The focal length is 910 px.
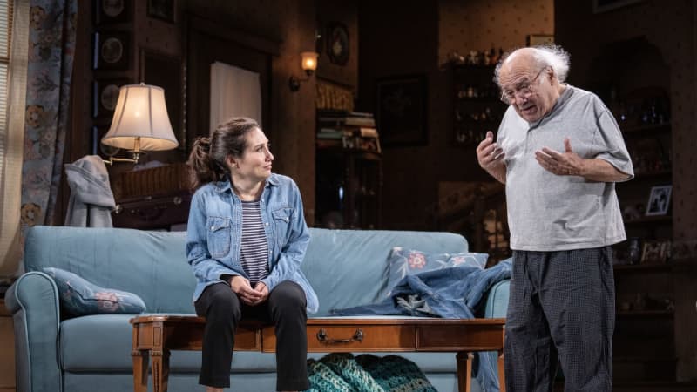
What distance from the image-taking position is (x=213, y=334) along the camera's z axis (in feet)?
10.2

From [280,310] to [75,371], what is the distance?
55.9 inches

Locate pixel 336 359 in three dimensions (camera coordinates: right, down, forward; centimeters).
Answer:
(-5, 65, 362)

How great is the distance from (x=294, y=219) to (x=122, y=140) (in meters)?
2.77

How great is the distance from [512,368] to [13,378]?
3643 millimetres

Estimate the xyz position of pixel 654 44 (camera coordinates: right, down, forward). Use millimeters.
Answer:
(2745, -1355, 8172)

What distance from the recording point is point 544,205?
2717 millimetres

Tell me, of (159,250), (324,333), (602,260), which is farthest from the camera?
(159,250)

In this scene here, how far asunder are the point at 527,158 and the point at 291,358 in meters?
1.07

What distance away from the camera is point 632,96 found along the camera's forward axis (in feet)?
28.5

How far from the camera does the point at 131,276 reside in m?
4.79

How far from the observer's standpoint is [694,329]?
7617mm

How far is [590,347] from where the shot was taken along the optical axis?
2.62 metres

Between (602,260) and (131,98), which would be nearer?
(602,260)

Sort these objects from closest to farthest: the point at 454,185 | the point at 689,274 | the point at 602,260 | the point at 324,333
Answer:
the point at 602,260 < the point at 324,333 < the point at 689,274 < the point at 454,185

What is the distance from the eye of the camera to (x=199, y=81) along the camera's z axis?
8773mm

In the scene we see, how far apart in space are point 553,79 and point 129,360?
7.76ft

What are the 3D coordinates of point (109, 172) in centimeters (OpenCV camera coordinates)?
(-201, -19, 766)

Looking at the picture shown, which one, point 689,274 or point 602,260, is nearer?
point 602,260

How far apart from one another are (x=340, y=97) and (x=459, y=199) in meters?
2.12

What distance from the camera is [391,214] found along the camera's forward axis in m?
12.7

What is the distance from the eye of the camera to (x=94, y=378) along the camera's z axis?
13.6ft

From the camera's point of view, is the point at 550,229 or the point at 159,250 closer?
the point at 550,229
